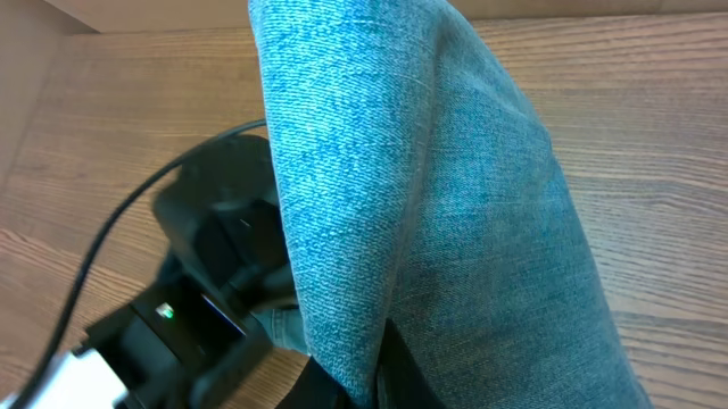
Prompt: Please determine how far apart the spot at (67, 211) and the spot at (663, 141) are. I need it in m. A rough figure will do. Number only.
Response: 0.77

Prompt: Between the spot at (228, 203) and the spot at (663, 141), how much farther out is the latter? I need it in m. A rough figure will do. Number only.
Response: 0.12

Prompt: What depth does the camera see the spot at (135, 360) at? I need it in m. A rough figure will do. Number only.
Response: 0.20

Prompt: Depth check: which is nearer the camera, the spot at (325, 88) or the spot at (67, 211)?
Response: spot at (325, 88)

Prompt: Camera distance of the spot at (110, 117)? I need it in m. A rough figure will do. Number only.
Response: 0.59

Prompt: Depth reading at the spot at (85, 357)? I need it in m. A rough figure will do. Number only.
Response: 0.19

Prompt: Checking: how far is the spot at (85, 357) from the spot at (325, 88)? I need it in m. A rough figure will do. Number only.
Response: 0.21

